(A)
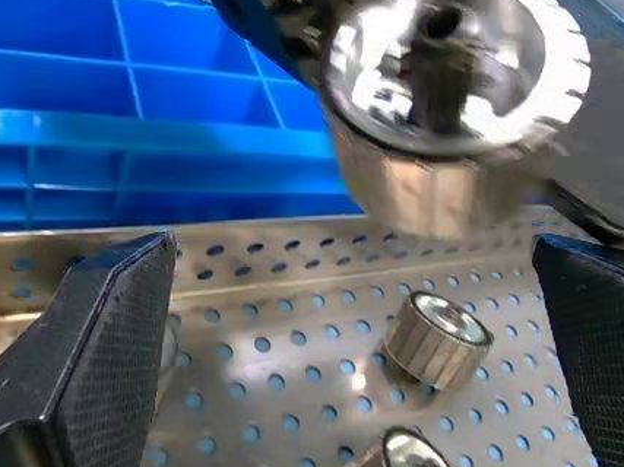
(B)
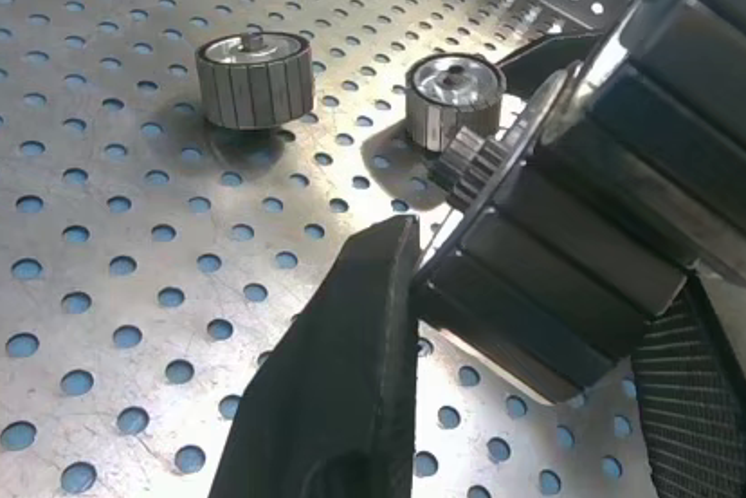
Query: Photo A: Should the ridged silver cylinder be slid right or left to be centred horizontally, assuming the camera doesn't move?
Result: left
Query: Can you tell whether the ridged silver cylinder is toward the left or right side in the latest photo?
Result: left
